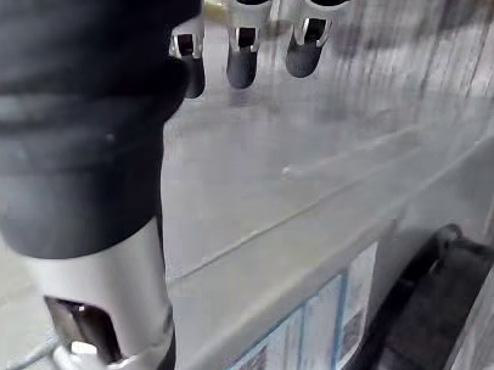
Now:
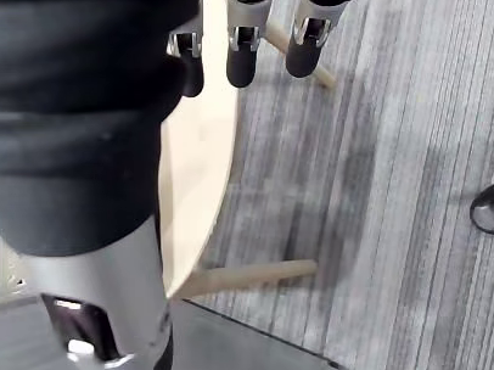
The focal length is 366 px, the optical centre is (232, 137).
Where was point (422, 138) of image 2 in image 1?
out of view
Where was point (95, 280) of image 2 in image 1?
on the gripper
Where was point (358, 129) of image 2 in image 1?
out of view
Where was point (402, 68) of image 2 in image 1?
out of view
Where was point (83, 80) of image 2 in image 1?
on the gripper
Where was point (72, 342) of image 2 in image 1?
on the gripper
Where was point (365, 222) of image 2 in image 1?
out of view
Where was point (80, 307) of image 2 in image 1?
on the gripper
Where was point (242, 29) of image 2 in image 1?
on the gripper
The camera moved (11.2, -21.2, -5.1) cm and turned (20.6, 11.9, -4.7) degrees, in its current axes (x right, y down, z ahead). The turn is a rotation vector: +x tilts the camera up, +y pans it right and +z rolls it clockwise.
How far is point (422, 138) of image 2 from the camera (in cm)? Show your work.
Same point in image 1: out of view, so can't triangulate
Estimated depth ≈ 61.0 cm
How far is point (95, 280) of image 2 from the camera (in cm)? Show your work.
Same point in image 1: it moves with the camera, so can't triangulate
Estimated depth ≈ 6.1 cm
